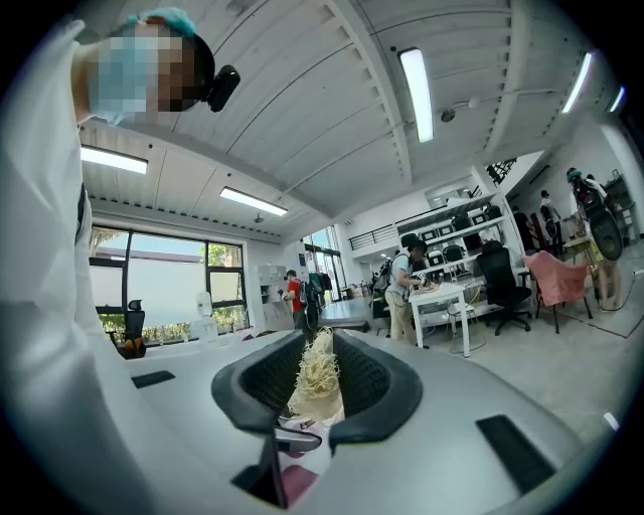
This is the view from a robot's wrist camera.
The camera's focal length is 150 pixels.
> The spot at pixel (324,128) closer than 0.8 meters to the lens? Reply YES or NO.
NO
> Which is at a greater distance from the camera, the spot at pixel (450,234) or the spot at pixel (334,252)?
Farther: the spot at pixel (334,252)
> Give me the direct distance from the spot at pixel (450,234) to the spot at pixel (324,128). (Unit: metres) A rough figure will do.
Around 2.4 meters.
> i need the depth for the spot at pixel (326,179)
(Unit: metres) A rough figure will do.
It's about 2.5 meters away.
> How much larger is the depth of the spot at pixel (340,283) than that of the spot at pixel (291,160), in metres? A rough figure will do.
The spot at pixel (340,283) sits 3.5 meters further back.
